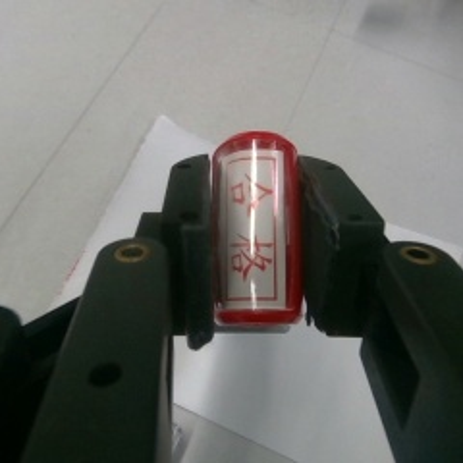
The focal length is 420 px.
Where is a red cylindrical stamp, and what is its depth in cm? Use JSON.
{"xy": [255, 203], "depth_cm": 10.2}
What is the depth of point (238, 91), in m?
0.213
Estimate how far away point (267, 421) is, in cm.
15.4
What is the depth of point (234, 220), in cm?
10.2
